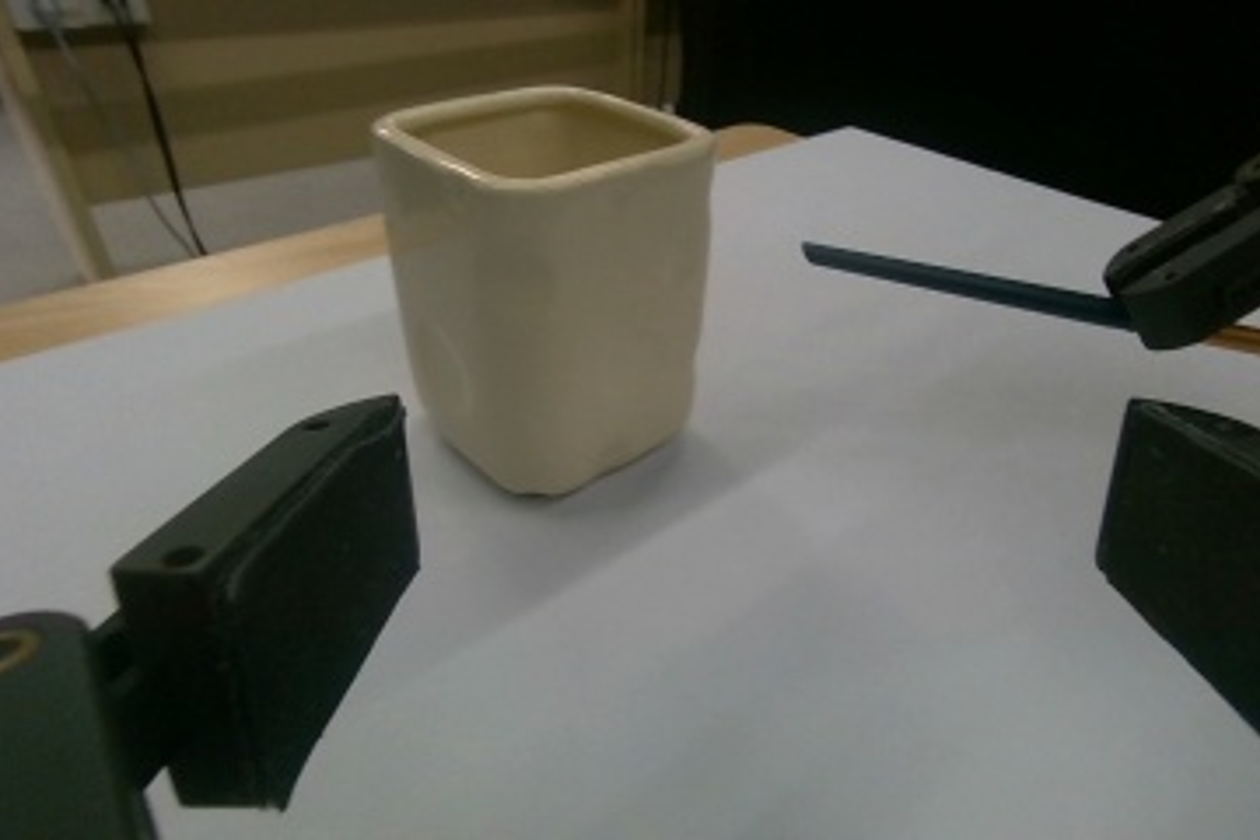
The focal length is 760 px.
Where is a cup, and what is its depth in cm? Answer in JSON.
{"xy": [505, 323], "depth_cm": 20.6}
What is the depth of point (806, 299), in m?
0.379
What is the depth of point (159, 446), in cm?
26.4
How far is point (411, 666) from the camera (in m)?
0.200
